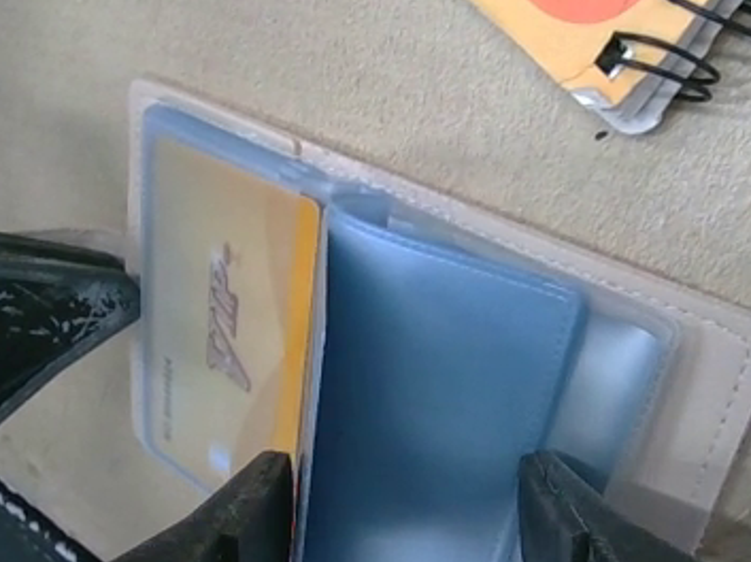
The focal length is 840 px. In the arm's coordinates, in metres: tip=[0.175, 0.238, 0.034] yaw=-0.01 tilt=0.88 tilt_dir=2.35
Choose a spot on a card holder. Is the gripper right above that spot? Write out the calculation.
Card holder: at (452, 345)
Going straight down, the gripper lands at: (454, 444)
Error right in the image ≈ 0.000 m
Error up in the image ≈ 0.019 m
Image right, in the arm's axes = (cos(yaw), sin(yaw)) = (cos(-0.01), sin(-0.01)) = (1.000, -0.010)
Image up, in the arm's axes = (-sin(yaw), cos(yaw)) = (0.010, 1.000)
Move = error right × image right + error up × image up = 0.000 × (1.000, -0.010) + 0.019 × (0.010, 1.000) = (0.000, 0.019) m
Target = tip + move = (0.175, 0.238) + (0.000, 0.019) = (0.175, 0.257) m
Distance to move = √(0.000² + 0.019²) = 0.019 m
Lined up (within 0.02 m)? 0.019 < 0.02, so yes
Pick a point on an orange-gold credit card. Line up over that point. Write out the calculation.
Orange-gold credit card: at (235, 241)
Going straight down, the gripper lands at: (454, 444)
Error right in the image ≈ -0.058 m
Error up in the image ≈ 0.033 m
Image right, in the arm's axes = (cos(yaw), sin(yaw)) = (cos(-0.01), sin(-0.01)) = (1.000, -0.010)
Image up, in the arm's axes = (-sin(yaw), cos(yaw)) = (0.010, 1.000)
Move = error right × image right + error up × image up = -0.058 × (1.000, -0.010) + 0.033 × (0.010, 1.000) = (-0.058, 0.034) m
Target = tip + move = (0.175, 0.238) + (-0.058, 0.034) = (0.117, 0.272) m
Distance to move = √((-0.058)² + 0.034²) = 0.067 m
Lined up already (within 0.02 m)? 0.067 ≥ 0.02, so no
